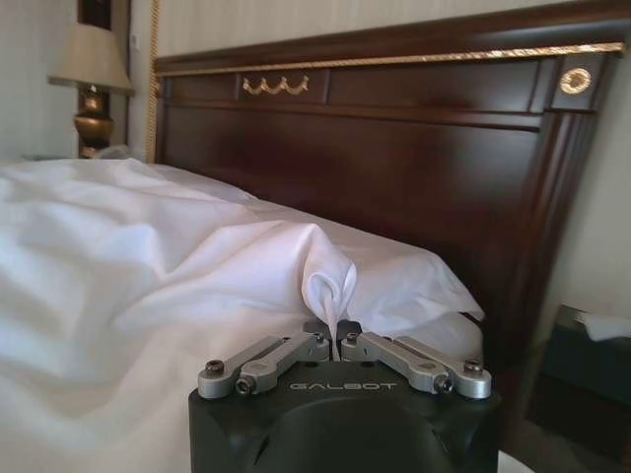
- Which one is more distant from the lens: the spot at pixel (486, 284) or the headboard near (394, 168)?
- The headboard near (394, 168).
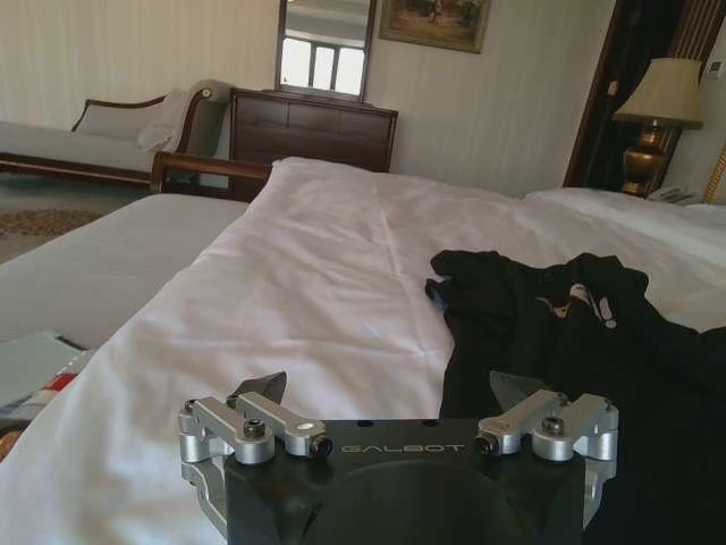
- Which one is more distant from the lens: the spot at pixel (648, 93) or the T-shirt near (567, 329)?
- The spot at pixel (648, 93).
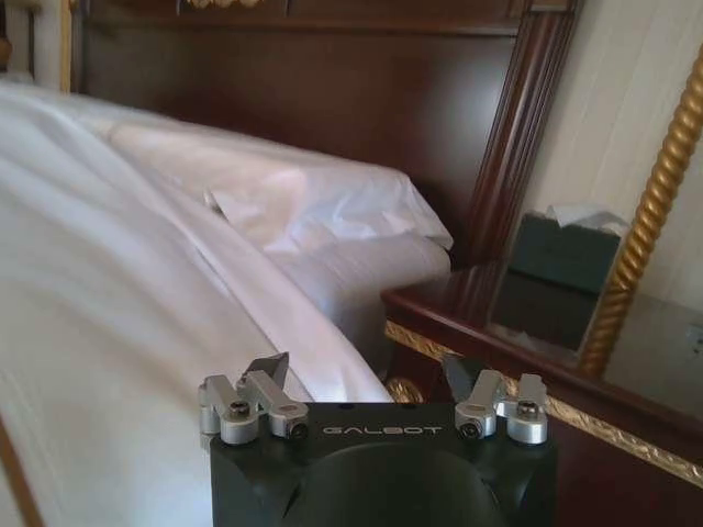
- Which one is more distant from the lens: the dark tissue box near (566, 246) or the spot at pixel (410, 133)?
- The spot at pixel (410, 133).
